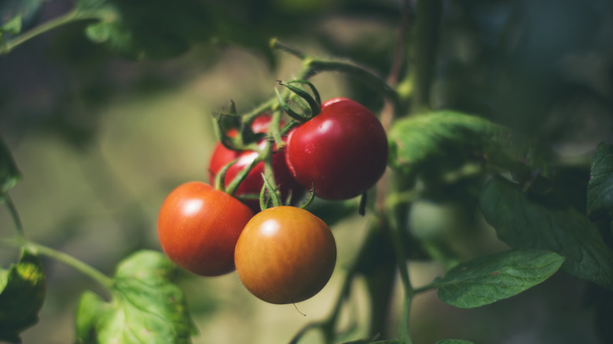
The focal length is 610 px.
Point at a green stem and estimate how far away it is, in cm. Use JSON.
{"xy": [354, 73], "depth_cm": 25.1}
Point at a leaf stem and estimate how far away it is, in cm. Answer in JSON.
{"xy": [73, 264], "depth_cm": 27.3}
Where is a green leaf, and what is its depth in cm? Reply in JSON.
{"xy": [449, 142], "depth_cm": 25.3}
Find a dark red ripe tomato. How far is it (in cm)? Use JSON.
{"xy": [339, 150], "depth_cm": 21.9}
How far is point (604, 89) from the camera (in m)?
0.373
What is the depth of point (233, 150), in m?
0.244
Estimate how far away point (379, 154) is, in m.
0.225
